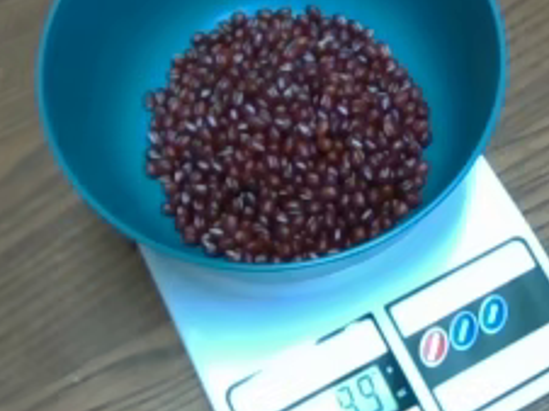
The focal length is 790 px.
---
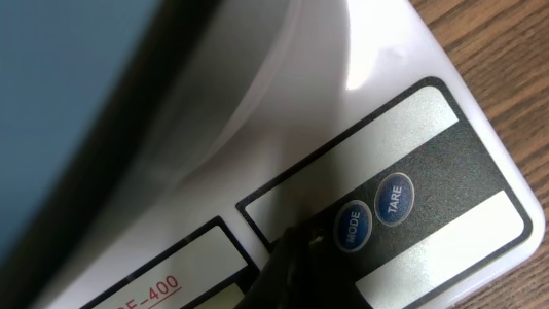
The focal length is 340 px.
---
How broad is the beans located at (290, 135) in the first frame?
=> 11.8 centimetres
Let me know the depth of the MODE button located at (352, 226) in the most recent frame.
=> 9.6 centimetres
